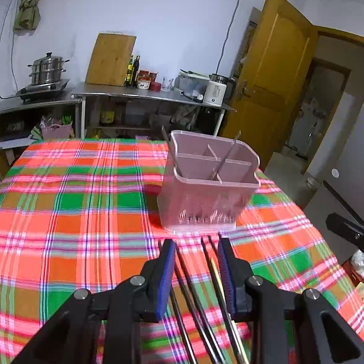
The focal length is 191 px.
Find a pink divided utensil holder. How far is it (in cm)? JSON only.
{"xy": [210, 186], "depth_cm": 27.0}
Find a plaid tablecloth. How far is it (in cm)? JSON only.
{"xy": [68, 205], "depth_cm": 28.2}
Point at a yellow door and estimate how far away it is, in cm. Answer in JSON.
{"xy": [272, 75], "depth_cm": 135.6}
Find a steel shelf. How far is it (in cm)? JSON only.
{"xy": [149, 96], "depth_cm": 106.3}
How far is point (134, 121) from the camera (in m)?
1.433
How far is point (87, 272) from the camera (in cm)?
21.2
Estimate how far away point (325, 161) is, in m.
2.414
